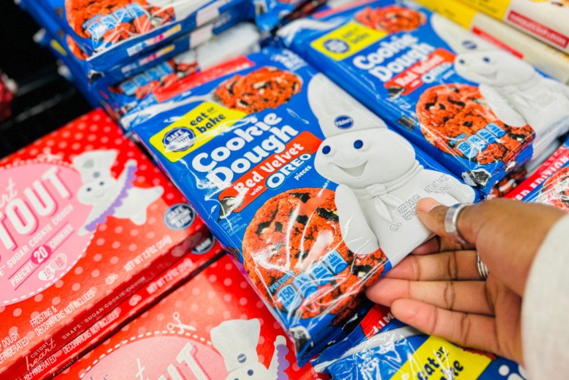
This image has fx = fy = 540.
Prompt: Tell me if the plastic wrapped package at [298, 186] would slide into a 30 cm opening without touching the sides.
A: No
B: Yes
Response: B

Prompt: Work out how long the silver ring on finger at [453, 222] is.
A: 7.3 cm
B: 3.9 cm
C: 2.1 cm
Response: C

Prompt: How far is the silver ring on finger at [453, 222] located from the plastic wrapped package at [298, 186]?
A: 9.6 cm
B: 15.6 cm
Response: A

